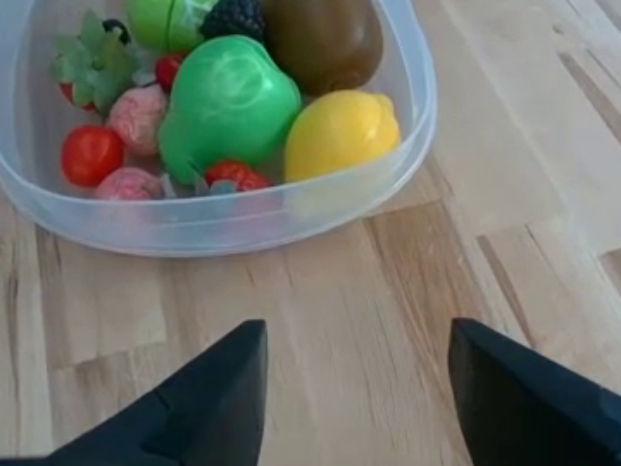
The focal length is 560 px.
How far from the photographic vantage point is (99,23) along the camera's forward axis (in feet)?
0.824

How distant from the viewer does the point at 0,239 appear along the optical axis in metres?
0.226

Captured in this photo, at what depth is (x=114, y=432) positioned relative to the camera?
0.064 metres

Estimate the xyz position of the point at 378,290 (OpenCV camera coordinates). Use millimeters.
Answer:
(27, 23, 221)

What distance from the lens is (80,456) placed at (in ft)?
0.187

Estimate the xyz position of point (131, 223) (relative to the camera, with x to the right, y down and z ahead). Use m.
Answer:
(-0.064, -0.003, 0.200)

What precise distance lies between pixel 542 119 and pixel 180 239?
181 millimetres

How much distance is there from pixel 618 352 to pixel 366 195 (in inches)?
4.49

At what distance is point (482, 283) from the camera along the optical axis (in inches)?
8.86

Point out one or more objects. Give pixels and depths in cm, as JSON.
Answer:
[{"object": "tupperware", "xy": [200, 225], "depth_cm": 20.3}]

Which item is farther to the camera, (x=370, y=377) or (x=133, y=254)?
(x=133, y=254)

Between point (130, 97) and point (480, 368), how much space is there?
185mm

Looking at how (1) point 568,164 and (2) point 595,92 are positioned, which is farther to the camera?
(2) point 595,92

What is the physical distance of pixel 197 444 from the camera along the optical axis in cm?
6.2

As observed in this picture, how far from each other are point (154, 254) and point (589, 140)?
0.205m

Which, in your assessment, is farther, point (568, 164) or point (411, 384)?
point (568, 164)

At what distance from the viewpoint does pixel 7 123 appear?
21.7cm

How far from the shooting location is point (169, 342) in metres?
0.208
